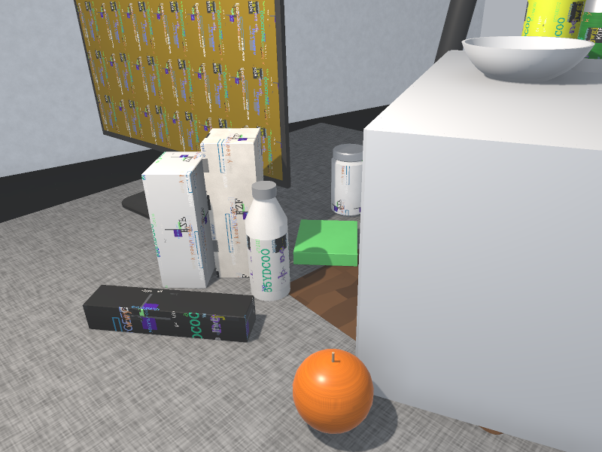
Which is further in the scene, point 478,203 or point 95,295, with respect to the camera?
point 95,295

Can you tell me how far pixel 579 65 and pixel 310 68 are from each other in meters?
4.071

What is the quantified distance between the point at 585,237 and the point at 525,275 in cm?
5.0

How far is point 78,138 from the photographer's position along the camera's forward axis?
3568 millimetres

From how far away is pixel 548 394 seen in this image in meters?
0.394

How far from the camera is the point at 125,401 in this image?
18.71 inches

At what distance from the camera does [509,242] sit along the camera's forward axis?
0.352 meters

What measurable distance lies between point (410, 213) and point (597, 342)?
0.560ft

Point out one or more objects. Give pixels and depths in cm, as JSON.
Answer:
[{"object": "bottle", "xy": [267, 244], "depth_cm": 58.0}, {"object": "bowl", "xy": [525, 59], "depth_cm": 47.0}]

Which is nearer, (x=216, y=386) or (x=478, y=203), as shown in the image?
(x=478, y=203)

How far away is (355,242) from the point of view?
70.9 centimetres

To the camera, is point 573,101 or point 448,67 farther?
point 448,67

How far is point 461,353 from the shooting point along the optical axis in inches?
16.19

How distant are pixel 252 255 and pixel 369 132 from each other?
285mm

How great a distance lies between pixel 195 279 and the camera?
64.3 cm

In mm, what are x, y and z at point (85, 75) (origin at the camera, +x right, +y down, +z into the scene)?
(-1574, -1096, 3434)

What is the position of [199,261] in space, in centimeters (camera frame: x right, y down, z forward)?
(-13.6, 4.8, 62.9)

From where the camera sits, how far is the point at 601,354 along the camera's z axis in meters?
0.361
